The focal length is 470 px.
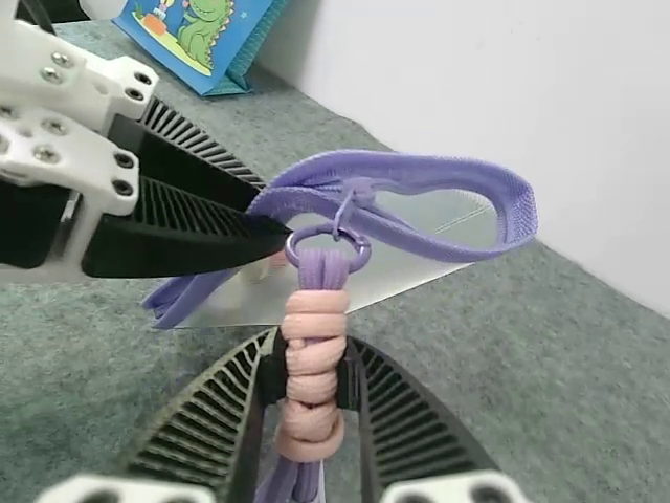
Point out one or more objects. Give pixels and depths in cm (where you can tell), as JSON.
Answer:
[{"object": "blue book", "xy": [194, 36], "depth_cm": 56.0}, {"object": "pink knotted cord", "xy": [313, 368]}]

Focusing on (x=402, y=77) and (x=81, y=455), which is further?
(x=402, y=77)

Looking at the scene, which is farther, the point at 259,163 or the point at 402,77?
the point at 402,77

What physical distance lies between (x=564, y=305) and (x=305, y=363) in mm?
411

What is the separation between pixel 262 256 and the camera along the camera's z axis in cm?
16.0

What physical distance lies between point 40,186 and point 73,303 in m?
0.239

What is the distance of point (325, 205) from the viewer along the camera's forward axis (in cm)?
15.0

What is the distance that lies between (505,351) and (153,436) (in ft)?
1.153

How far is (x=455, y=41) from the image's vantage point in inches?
19.51

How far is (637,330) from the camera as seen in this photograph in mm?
451

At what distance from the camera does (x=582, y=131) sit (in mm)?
458

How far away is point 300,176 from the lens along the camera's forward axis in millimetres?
150

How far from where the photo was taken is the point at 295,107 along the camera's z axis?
603 millimetres

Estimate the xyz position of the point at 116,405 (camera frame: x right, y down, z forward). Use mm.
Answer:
(-134, 89, 277)

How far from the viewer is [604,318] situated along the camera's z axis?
1.488 ft

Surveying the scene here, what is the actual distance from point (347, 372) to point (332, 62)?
0.550 m

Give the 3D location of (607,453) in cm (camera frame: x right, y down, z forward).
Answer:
(18.9, 14.5, 34.1)

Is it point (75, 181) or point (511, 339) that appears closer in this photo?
point (75, 181)
